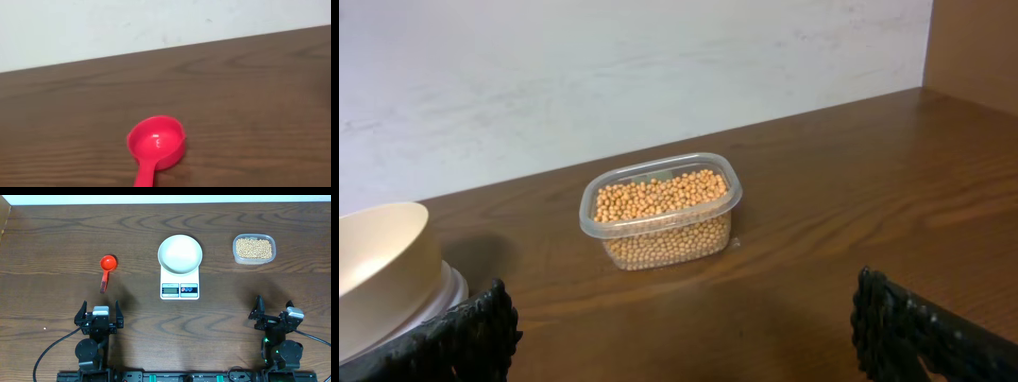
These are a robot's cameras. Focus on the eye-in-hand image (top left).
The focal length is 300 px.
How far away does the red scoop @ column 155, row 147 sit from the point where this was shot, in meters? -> 0.35
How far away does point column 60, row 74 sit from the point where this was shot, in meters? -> 0.59
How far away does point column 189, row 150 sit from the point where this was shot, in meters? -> 0.35
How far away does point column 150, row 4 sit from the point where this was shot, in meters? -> 0.57
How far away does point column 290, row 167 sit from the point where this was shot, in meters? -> 0.31
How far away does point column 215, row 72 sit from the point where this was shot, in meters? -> 0.50
